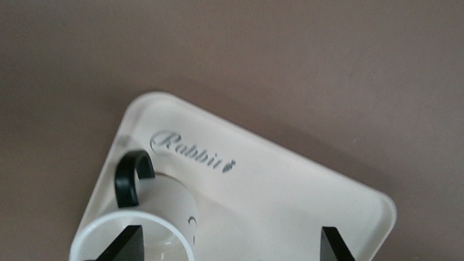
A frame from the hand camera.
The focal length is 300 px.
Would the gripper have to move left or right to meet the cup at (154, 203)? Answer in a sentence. With the gripper as reference, the cup at (154, 203) sits to the left.
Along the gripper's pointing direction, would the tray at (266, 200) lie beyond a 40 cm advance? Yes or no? no
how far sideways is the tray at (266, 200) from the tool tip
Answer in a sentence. The TCP must translate sideways to align with the tray at (266, 200), by 2.7 cm to the right.
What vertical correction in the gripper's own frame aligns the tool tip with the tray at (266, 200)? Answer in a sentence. In the gripper frame, the vertical correction needed to align with the tray at (266, 200) is 2.7 cm down.
